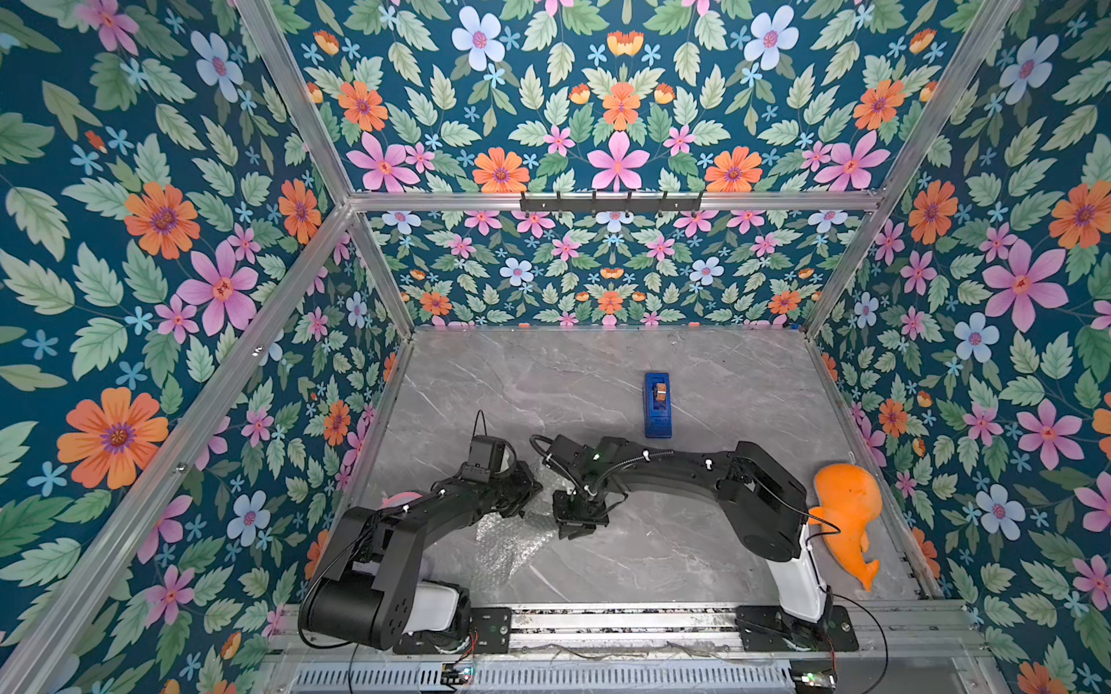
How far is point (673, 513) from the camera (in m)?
0.90
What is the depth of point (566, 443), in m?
0.72
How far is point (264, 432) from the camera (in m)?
0.75
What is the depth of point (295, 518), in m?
0.82
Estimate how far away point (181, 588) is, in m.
0.59
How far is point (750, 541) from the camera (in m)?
0.52
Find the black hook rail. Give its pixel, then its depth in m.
(594, 204), 0.936 m
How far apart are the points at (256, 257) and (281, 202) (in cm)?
13.3
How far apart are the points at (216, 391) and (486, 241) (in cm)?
62.5
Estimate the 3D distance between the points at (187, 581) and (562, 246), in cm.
91.4
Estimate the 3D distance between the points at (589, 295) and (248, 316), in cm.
75.1
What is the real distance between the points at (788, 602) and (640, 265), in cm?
79.6
